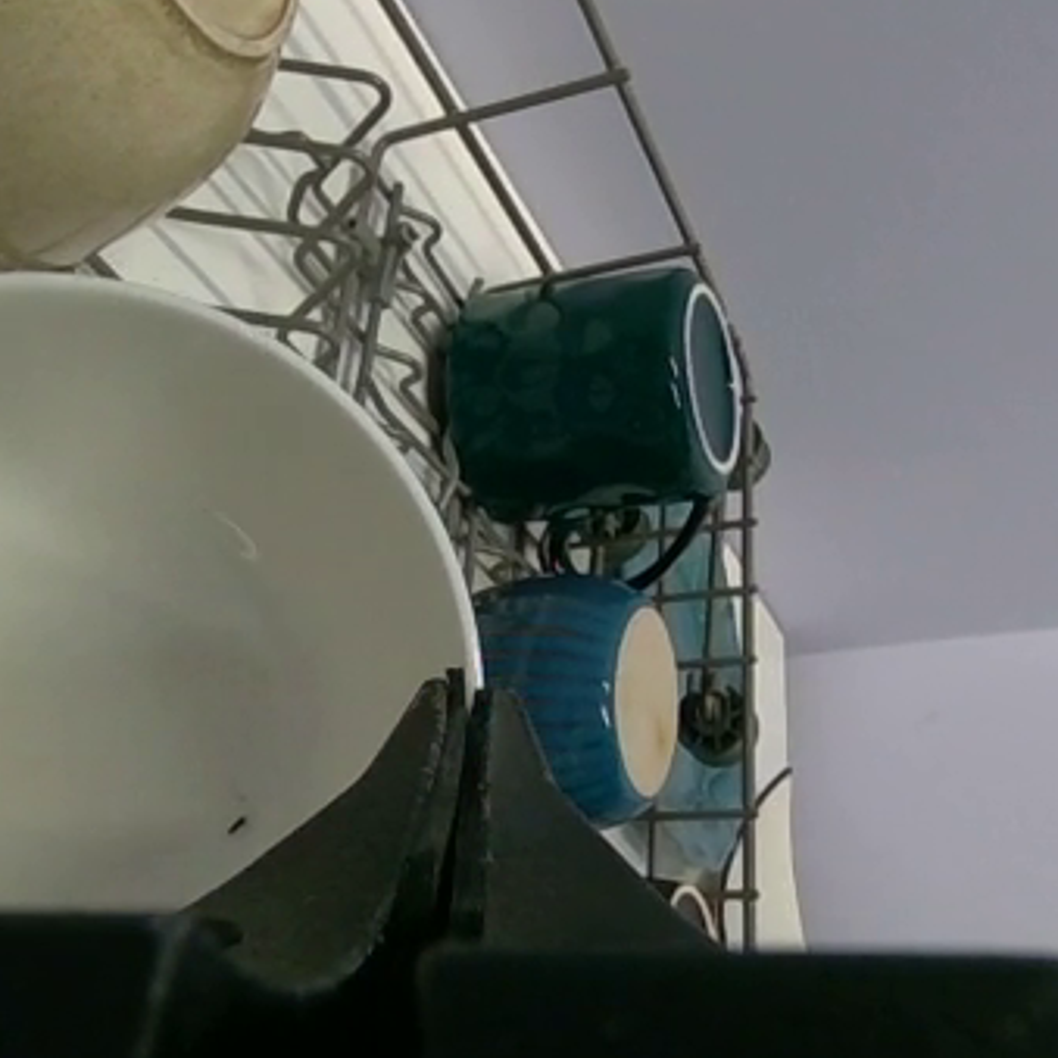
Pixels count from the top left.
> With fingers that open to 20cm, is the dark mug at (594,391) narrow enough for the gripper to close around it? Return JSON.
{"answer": true}
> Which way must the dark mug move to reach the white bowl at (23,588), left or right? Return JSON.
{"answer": "left"}
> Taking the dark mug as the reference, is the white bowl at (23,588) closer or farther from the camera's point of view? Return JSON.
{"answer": "closer"}
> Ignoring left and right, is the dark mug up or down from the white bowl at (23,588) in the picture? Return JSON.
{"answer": "up"}
